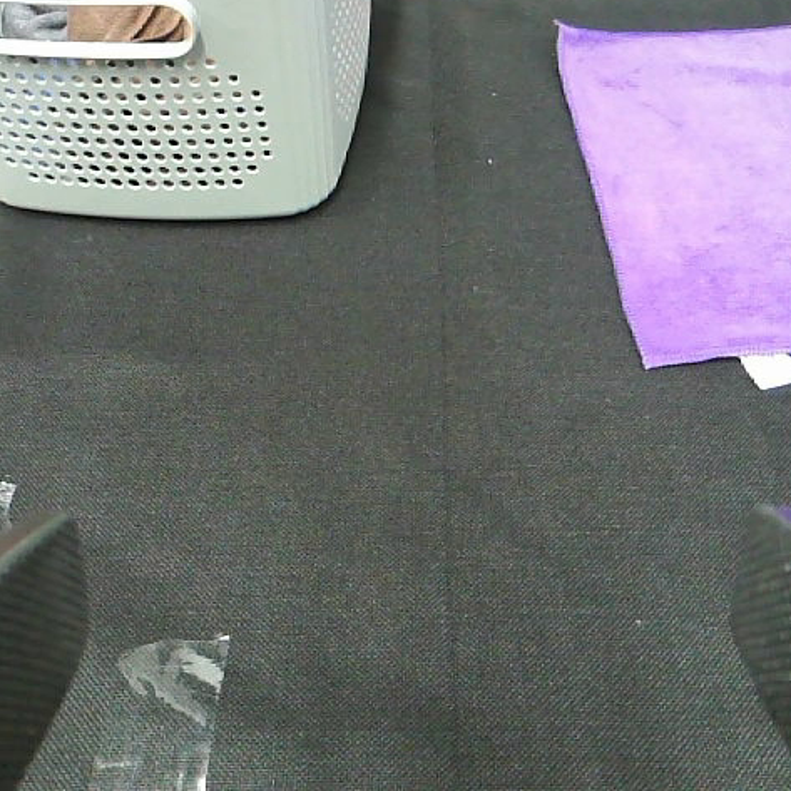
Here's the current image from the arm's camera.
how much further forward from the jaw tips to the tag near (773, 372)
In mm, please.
roughly 266 mm
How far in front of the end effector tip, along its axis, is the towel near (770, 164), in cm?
roughly 38.8 cm
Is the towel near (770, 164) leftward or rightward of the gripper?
right
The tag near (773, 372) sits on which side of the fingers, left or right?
right
